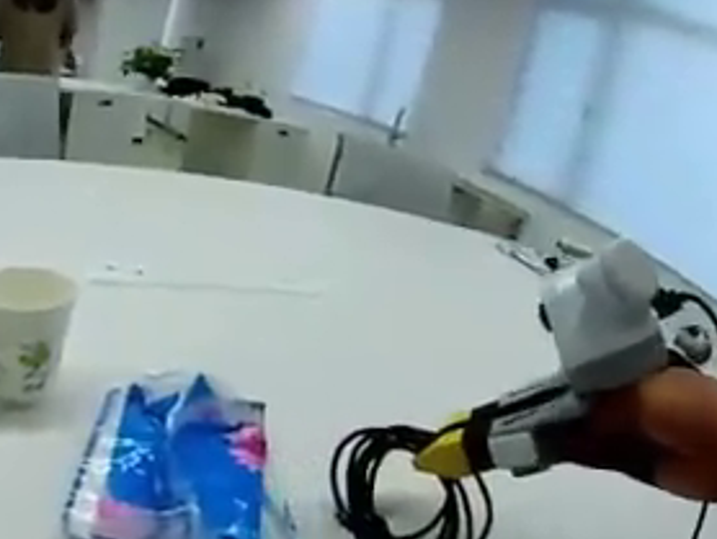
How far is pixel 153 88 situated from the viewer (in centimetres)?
335.3

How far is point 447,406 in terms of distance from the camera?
0.538m

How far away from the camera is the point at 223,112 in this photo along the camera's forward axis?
324.4 cm

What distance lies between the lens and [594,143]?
255.1 centimetres

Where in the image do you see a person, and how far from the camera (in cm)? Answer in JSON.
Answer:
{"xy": [34, 16], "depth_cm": 209.2}

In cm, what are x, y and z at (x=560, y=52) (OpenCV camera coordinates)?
(116.8, -120.3, 269.8)

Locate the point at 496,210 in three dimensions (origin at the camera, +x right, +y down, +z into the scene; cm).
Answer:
(68.4, -30.5, 262.3)

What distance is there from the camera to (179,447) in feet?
0.936

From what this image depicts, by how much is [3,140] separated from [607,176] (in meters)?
2.507

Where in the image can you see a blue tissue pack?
(179, 496)

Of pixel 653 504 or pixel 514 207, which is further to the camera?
pixel 514 207

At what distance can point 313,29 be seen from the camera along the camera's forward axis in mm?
4341

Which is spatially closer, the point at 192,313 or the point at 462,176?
the point at 192,313

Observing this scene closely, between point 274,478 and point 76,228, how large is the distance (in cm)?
48.8

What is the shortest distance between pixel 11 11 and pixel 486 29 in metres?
2.574

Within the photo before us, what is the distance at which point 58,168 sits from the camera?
92.2 centimetres

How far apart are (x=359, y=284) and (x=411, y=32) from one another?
323.8 centimetres

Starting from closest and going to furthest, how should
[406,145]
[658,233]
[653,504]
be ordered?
1. [653,504]
2. [658,233]
3. [406,145]

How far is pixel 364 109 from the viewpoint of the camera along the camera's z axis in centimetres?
382.2

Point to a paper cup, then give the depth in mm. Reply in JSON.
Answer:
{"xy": [27, 328], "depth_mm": 287}
